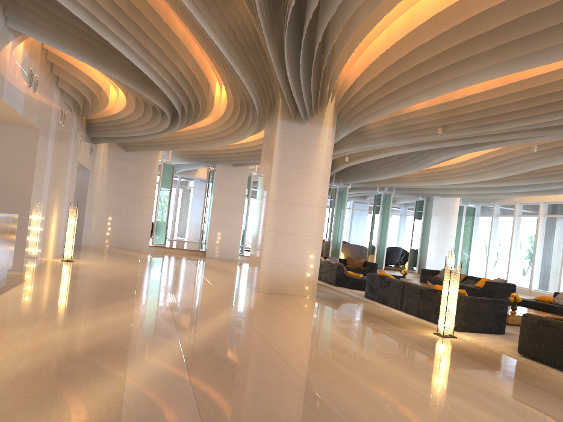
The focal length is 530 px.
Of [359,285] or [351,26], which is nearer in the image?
[351,26]

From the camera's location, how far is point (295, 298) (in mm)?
10496

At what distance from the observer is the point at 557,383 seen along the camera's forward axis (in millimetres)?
5627

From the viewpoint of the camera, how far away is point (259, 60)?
27.7 ft

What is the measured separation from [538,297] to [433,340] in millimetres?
6738

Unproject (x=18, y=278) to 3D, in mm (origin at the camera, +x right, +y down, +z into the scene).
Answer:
(-4340, 1118, 8870)

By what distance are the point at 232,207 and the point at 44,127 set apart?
10.5 m

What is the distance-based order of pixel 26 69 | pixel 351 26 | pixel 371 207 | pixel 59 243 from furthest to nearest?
1. pixel 371 207
2. pixel 59 243
3. pixel 26 69
4. pixel 351 26

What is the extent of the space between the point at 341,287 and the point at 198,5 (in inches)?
367

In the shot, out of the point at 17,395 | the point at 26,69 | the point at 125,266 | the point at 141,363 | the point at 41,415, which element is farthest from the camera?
the point at 125,266

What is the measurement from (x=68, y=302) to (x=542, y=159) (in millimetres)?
10594

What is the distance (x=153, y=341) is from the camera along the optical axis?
17.9 feet

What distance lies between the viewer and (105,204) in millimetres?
19464

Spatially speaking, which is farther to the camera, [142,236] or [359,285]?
[142,236]

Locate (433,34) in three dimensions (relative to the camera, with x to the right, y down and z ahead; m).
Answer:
(1.85, -2.15, 6.57)

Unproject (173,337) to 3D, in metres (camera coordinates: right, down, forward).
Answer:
(-1.17, 1.37, 5.75)

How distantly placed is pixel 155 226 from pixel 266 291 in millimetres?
10172

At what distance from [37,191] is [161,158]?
11.8 m

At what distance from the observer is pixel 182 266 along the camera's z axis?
14600mm

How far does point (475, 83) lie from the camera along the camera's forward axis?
7.07 meters

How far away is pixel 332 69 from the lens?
336 inches

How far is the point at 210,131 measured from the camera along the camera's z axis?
15.1 m

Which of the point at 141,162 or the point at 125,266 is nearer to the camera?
the point at 125,266
